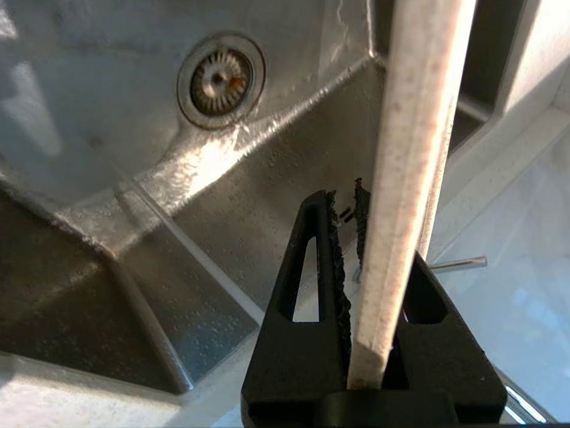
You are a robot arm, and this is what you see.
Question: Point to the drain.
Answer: (220,80)

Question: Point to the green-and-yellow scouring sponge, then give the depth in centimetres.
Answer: No green-and-yellow scouring sponge in this image.

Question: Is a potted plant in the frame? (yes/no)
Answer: No.

